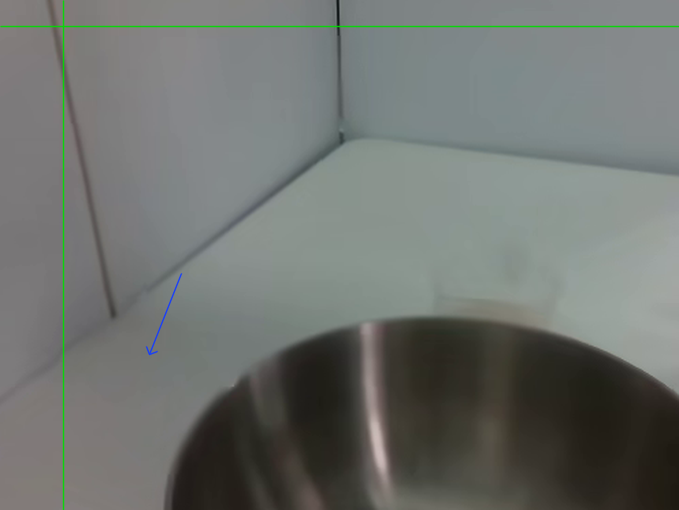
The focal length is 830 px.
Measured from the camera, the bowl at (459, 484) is 0.426 metres away.
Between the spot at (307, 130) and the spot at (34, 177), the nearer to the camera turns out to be the spot at (34, 177).
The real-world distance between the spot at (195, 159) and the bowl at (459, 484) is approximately 0.341 metres.
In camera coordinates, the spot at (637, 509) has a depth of 0.371 metres.
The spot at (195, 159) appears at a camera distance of 0.648 metres.
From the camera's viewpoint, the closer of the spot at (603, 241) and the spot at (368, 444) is the spot at (368, 444).
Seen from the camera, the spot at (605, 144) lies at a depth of 0.792 metres.
